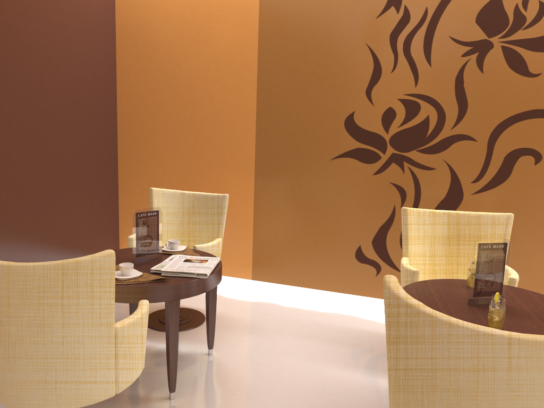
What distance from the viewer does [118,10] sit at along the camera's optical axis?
4609 mm

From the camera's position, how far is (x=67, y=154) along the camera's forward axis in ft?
13.7

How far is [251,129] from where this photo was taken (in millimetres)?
4298

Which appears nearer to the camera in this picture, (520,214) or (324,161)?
(520,214)

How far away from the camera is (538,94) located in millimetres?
3481

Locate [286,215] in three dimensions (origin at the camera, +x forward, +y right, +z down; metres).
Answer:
(4.29, 0.13, 0.10)

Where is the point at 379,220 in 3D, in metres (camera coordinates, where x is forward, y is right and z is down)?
(4.00, 0.91, 0.14)

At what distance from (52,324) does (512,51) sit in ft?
11.5

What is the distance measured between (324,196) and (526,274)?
1704 millimetres

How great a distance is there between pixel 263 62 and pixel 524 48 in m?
2.06

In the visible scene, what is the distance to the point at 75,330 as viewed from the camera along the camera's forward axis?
185cm

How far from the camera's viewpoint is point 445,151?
12.3 ft

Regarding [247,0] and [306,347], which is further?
[247,0]

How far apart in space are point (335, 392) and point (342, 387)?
0.08 metres

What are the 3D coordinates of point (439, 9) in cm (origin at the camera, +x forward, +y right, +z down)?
(364, 129, -150)

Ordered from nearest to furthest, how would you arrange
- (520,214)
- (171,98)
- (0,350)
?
(0,350), (520,214), (171,98)

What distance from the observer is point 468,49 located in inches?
142

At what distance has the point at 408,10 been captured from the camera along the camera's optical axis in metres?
3.71

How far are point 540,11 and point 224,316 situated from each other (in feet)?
10.9

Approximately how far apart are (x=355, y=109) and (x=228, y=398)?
2477 mm

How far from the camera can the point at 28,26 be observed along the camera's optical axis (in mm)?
3671

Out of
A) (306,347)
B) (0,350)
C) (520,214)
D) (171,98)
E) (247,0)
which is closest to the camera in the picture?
(0,350)

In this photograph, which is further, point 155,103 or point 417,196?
point 155,103
